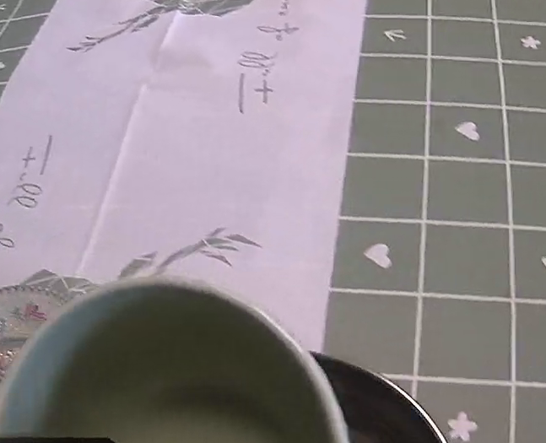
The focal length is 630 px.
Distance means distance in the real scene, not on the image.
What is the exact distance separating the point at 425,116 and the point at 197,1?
0.237 m

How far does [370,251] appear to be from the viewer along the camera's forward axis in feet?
1.158

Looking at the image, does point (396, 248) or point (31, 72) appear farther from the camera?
point (31, 72)

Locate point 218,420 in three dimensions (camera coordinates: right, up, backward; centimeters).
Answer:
(-1.4, -5.0, -15.4)

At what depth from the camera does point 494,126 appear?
390 millimetres

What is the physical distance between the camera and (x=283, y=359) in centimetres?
13.5

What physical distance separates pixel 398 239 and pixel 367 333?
6.1cm

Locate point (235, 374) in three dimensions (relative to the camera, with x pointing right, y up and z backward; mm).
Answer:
(-9, -36, -149)

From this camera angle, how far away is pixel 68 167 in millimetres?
438

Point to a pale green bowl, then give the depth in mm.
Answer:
[192,413], 156 mm

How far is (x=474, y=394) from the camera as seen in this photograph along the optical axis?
0.969 ft

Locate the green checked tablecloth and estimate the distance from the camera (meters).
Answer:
(512, 152), 0.376 meters

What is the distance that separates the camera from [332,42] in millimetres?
460

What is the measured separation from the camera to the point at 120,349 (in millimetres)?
152

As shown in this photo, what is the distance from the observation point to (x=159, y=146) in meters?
0.430

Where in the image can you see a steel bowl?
[412,438]

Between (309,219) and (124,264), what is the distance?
0.115 meters

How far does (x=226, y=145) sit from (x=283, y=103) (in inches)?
1.97

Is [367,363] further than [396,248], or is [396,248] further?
[396,248]

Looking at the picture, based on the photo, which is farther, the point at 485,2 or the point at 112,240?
the point at 485,2
